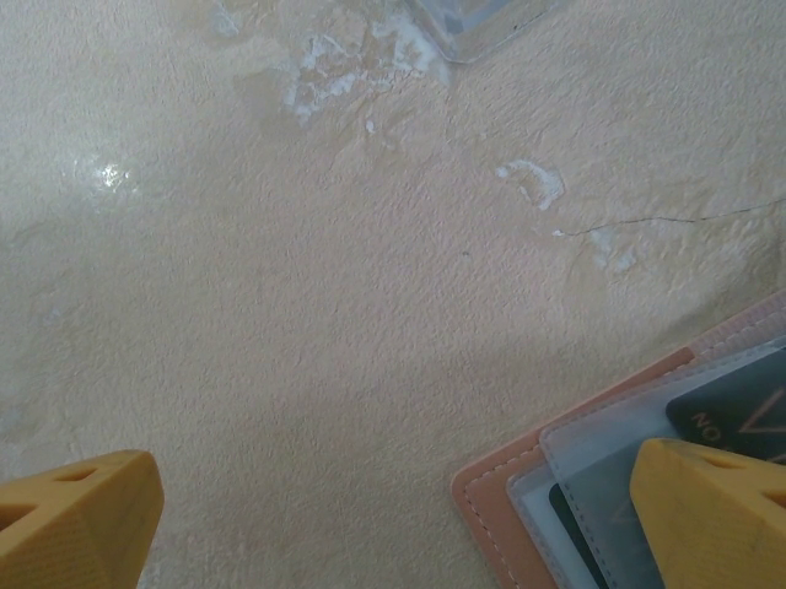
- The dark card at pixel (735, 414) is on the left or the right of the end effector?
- Right
